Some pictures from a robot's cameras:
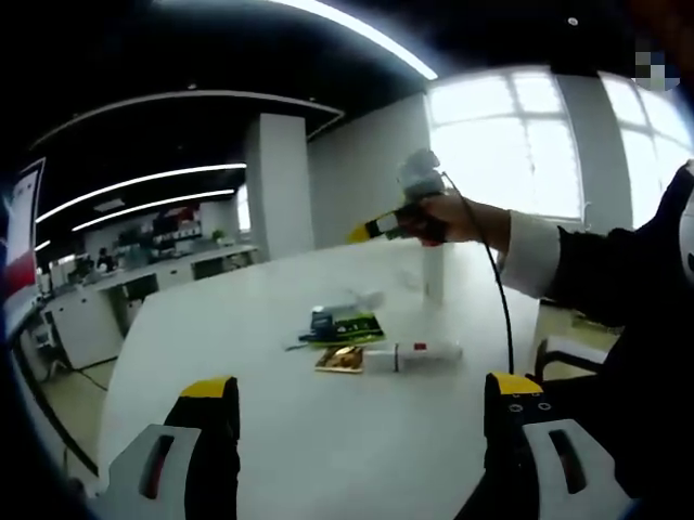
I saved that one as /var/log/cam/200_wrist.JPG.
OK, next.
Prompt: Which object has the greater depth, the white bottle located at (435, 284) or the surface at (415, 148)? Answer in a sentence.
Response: My answer is the surface at (415, 148).

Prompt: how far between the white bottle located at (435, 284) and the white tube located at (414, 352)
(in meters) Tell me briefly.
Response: Estimated: 0.22 m.

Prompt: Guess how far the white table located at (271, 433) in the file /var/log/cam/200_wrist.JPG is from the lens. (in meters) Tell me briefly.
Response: Approximately 0.17 m.

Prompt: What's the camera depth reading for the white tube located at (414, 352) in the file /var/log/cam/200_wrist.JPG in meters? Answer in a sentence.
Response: The camera is 0.25 m from the white tube located at (414, 352) in the file /var/log/cam/200_wrist.JPG.

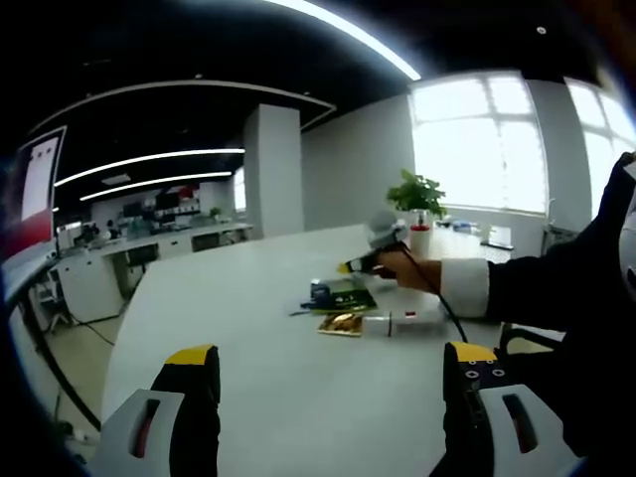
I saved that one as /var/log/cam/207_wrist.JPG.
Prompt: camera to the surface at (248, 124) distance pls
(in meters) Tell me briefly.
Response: Approximately 2.75 m.

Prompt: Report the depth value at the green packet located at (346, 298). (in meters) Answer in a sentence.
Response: The green packet located at (346, 298) sits about 0.40 m away.

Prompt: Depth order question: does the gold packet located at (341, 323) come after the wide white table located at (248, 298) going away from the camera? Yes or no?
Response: no

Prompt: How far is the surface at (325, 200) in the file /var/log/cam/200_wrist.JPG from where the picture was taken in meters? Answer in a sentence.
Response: It's 3.82 m away.

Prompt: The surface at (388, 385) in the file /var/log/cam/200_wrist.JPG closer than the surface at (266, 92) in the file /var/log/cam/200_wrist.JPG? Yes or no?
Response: yes

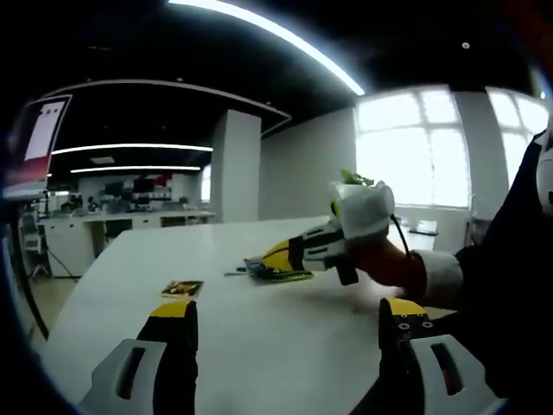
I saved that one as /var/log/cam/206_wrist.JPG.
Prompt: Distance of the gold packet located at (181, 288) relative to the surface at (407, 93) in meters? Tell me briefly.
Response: Just about 3.24 m.

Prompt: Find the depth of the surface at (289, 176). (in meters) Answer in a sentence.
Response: It's roughly 3.59 m from the lens.

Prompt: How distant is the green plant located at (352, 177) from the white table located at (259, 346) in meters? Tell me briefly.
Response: About 1.24 m, straight-line.

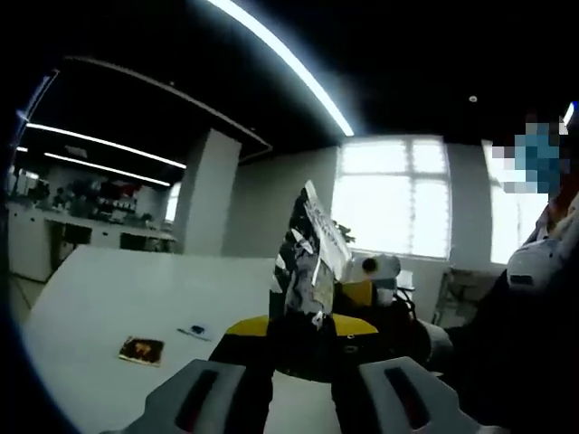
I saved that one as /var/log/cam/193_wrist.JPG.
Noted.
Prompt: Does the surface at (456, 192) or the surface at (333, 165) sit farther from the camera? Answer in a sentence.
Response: The surface at (333, 165) is farther.

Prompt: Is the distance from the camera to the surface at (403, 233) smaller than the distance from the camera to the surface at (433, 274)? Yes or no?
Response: no

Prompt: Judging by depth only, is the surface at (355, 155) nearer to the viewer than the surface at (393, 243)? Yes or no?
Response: no

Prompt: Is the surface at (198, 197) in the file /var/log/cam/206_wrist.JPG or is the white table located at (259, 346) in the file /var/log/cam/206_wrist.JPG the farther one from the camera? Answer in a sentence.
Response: That's the surface at (198, 197) in the file /var/log/cam/206_wrist.JPG.

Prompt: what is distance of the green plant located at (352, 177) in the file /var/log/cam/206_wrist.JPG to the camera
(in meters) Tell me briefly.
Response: About 1.21 m from the camera.

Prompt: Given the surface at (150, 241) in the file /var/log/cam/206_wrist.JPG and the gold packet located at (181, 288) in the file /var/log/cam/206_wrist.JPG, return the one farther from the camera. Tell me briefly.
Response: The surface at (150, 241) in the file /var/log/cam/206_wrist.JPG, I'd say.

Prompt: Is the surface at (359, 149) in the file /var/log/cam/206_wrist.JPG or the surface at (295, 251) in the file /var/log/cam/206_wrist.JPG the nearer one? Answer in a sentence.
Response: It looks like the surface at (295, 251) in the file /var/log/cam/206_wrist.JPG is nearer.

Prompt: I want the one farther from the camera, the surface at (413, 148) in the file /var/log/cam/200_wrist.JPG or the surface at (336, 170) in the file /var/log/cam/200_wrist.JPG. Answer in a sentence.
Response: That would be the surface at (336, 170) in the file /var/log/cam/200_wrist.JPG.

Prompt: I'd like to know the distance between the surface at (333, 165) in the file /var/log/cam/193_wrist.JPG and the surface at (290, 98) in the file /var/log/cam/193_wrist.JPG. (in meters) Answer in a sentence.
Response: They're about 1.25 m apart.

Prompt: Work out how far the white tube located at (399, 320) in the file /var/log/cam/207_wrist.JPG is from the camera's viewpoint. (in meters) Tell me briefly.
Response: Close to 0.27 m.

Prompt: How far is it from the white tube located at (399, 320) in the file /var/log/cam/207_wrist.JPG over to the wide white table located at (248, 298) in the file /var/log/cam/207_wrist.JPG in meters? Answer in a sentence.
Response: It's about 0.31 m.

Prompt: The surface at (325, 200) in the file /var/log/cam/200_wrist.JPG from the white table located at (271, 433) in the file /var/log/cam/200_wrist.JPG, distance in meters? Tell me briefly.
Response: roughly 3.94 m

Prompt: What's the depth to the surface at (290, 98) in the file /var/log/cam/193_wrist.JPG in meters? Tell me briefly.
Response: Somewhere near 2.27 m.

